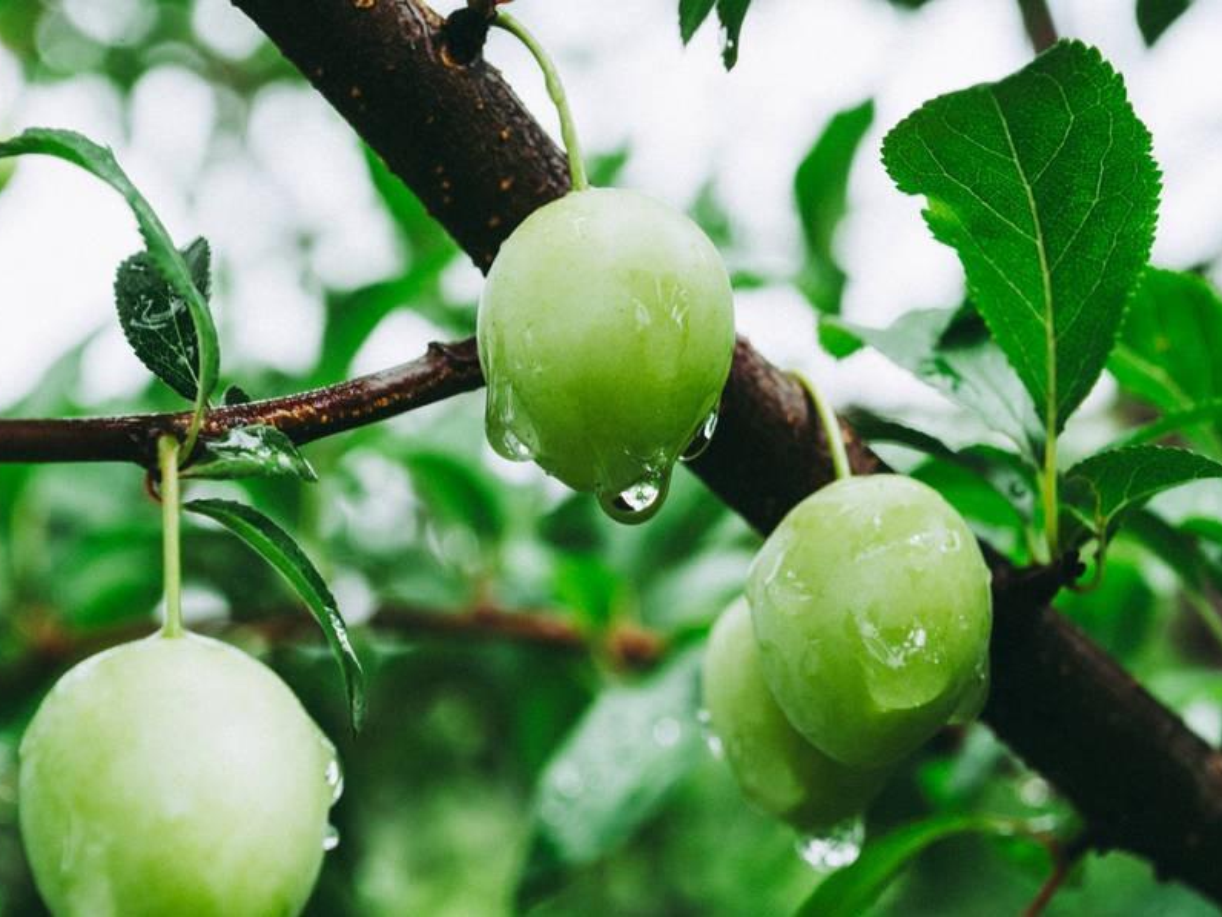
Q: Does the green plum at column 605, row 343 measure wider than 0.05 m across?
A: No.
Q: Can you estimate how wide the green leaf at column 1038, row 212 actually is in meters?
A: 0.03 m
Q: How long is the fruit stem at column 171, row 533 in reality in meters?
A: Estimated 0.02 m.
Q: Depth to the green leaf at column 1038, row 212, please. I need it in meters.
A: Maybe 0.28 m.
